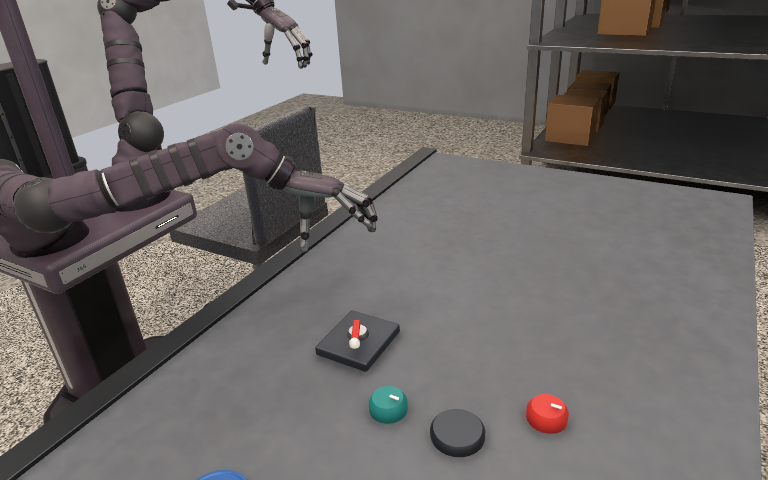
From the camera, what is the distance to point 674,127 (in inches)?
146.88

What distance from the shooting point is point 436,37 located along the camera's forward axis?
4.91 metres

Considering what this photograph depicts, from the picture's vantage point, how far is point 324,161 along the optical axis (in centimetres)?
429.4

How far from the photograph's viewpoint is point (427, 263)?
54.97 inches

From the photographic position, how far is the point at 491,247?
1.45m

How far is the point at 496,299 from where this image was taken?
4.088ft

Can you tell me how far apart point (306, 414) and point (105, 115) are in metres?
5.37

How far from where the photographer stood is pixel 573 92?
373.7 cm

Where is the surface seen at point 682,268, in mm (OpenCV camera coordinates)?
(705, 67, 1316)

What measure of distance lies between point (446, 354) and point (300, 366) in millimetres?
286

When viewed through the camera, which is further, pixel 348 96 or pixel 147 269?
pixel 348 96

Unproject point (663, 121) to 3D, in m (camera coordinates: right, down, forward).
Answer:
(1.933, -0.819, 3.852)

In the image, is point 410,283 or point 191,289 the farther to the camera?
point 191,289

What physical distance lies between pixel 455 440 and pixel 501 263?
584mm

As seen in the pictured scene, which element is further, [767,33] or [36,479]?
[767,33]

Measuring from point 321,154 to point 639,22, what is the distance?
2.41 m

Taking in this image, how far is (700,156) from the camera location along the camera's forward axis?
3260 mm

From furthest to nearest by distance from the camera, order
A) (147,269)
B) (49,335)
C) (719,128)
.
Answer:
(719,128) > (147,269) > (49,335)

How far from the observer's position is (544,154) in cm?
342.0

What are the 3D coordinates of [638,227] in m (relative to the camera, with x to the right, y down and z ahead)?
(0.686, -0.034, 1.502)

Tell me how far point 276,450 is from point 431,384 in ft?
0.97

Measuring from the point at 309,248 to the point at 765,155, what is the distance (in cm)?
301.1

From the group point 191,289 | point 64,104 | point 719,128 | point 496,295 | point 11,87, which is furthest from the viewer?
point 64,104
